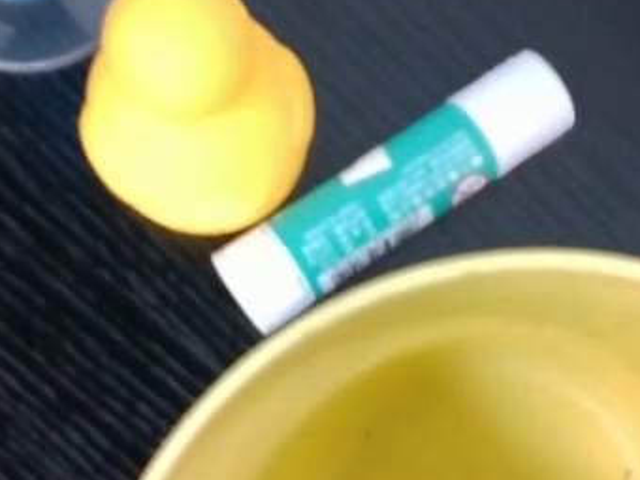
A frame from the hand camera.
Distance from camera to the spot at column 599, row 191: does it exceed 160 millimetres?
Yes.
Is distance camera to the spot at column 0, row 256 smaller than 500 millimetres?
Yes.
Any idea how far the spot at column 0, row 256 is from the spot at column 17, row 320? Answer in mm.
It's about 16 millimetres.
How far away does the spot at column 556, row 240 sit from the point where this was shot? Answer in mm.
It's roughly 287 millimetres from the lens.
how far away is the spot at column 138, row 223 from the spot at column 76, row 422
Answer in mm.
Around 49 millimetres, point to point.
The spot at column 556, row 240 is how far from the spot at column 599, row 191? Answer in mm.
approx 18 millimetres
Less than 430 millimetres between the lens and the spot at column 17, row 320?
Yes.
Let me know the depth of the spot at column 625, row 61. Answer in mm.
Approximately 297 millimetres.
